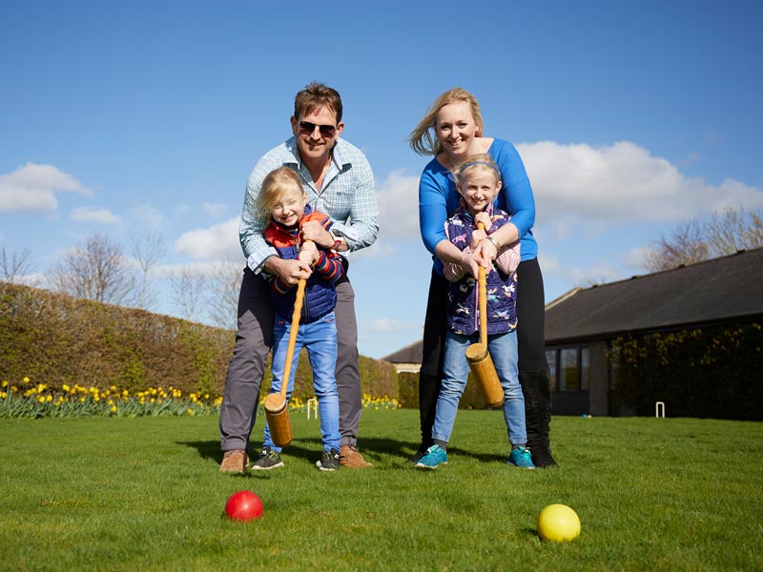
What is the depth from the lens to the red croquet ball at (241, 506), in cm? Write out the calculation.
Opposite edges: (224, 506), (263, 506)
Actual size parallel to the image plane ≈ 14.3 cm
Size in pixels = 263 - 224 = 39 px
Focal length ≈ 710 px
Distance = focal length * actual size / size in pixels = 710 * 14.3 / 39 = 260.3 cm
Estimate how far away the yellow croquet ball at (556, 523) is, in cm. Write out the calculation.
Opposite edges: (537, 525), (581, 525)
Actual size parallel to the image plane ≈ 14.9 cm
Size in pixels = 581 - 537 = 44 px
Distance = focal length * actual size / size in pixels = 710 * 14.9 / 44 = 240.4 cm
